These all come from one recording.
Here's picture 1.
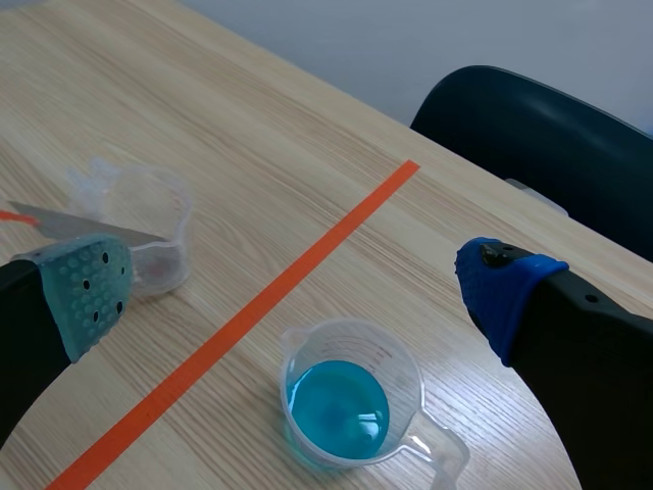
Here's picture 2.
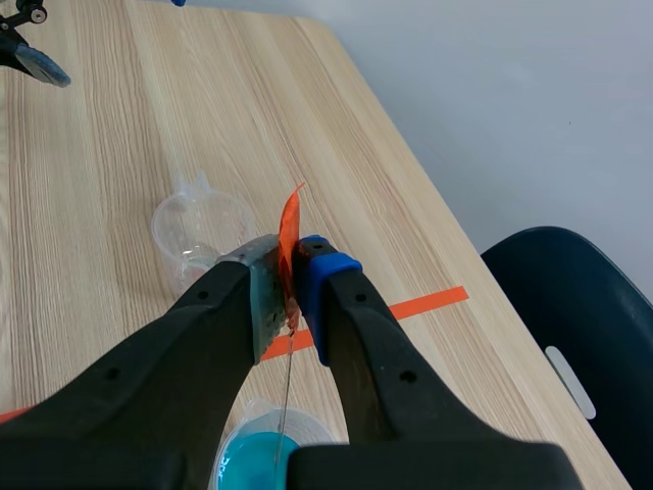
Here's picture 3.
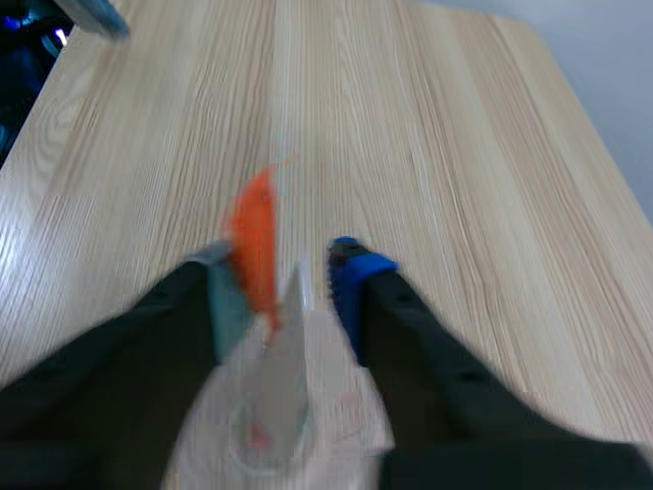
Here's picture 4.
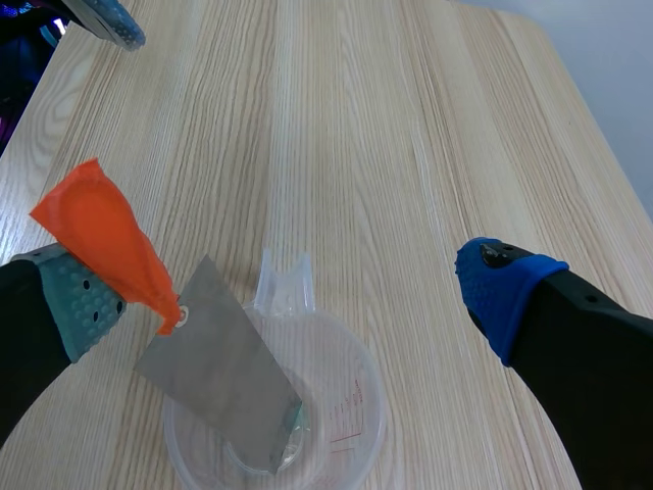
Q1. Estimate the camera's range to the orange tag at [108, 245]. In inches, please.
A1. 3.6 inches

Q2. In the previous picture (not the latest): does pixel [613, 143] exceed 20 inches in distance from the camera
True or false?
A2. true

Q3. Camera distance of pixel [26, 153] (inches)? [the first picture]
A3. 17.6 inches

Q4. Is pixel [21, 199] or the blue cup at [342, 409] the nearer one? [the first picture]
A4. the blue cup at [342, 409]

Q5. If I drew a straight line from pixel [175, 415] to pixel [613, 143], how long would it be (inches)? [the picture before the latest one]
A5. 30.3 inches

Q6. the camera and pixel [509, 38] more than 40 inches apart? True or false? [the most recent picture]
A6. false

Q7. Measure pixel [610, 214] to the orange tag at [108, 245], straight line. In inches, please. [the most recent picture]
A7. 18.1 inches

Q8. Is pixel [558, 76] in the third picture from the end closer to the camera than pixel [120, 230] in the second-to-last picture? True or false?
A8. false

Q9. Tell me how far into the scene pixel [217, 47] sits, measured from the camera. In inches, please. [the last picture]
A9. 16.4 inches

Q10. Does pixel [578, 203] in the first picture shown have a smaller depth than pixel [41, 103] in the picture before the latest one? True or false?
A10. false

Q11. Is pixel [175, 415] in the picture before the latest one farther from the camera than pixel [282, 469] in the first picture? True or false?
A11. false

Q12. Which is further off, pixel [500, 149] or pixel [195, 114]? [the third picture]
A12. pixel [500, 149]

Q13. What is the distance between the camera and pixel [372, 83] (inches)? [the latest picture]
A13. 17.2 inches

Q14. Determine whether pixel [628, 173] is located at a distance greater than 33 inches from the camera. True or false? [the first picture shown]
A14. false

